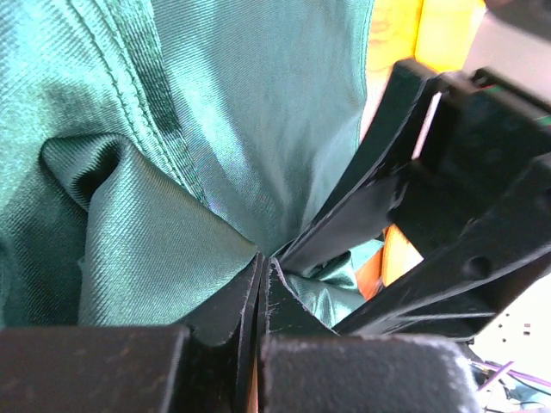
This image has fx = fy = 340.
sideways alignment to the green cloth at column 222, row 103 ... left: 1.2 centimeters
forward gap from the fingertips along the gripper's axis to the green cloth at column 222, row 103 ... 2.2 centimeters
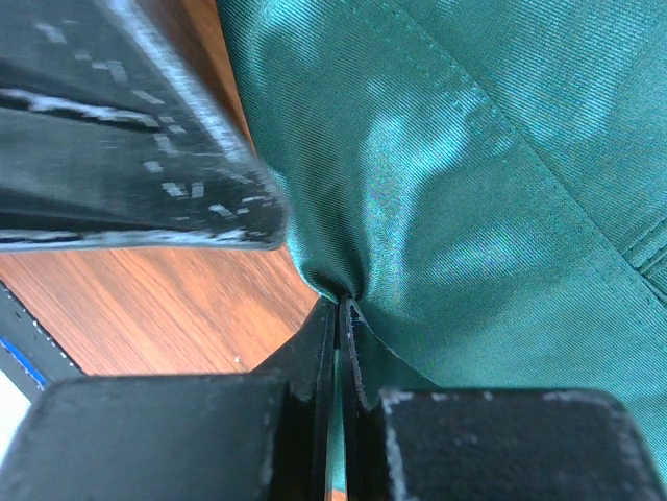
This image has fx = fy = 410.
sideways alignment to the green cloth at column 466, row 151 ... right: 3.5 centimeters
forward gap from the fingertips along the gripper's axis to the green cloth at column 466, row 151 ... 1.0 centimeters
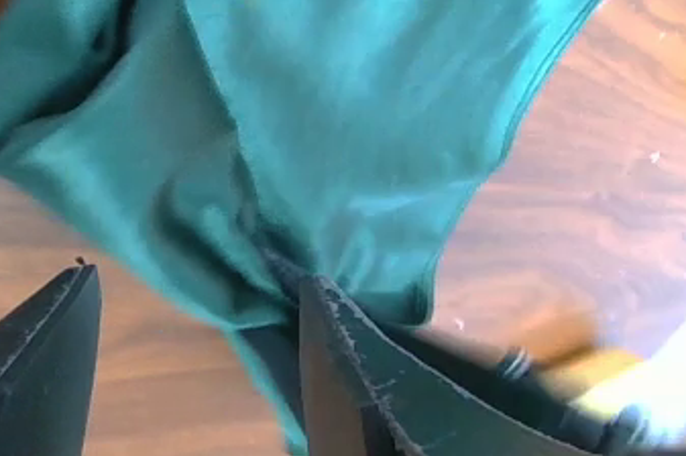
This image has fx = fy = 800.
sideways alignment to the green cloth at column 265, row 49 ... right: 1.6 centimeters
forward gap from the fingertips along the gripper's axis to the green cloth at column 265, row 49 ... 9.0 centimeters
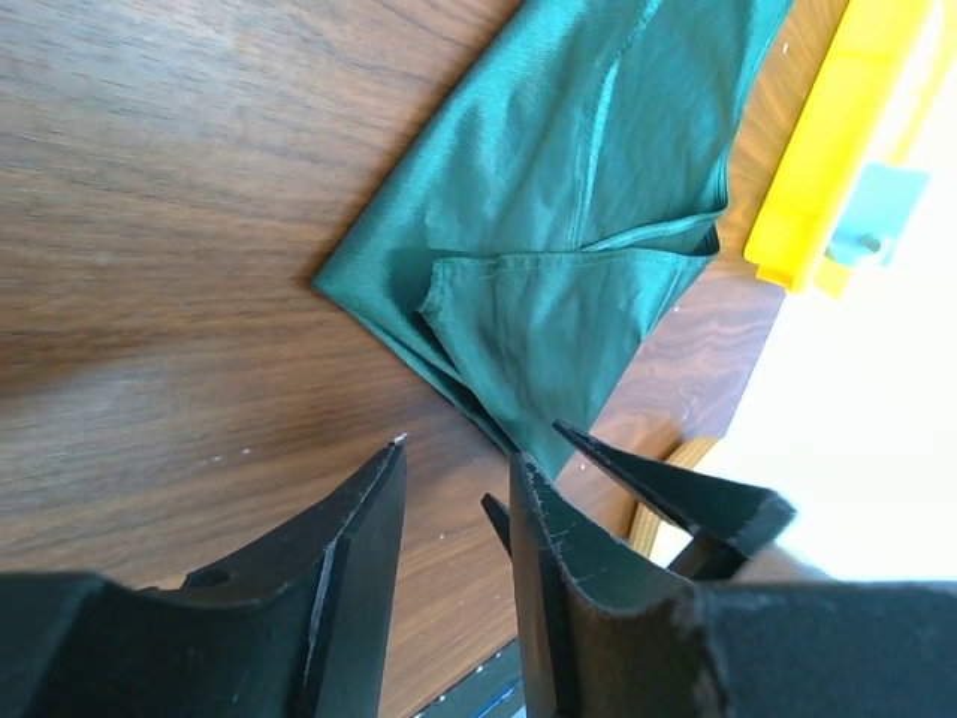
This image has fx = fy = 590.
sideways alignment to the green cloth at column 533, row 235 ... right: 2.9 centimeters
forward gap from the fingertips along the gripper's axis to the green cloth at column 533, row 235 ... 13.9 centimeters
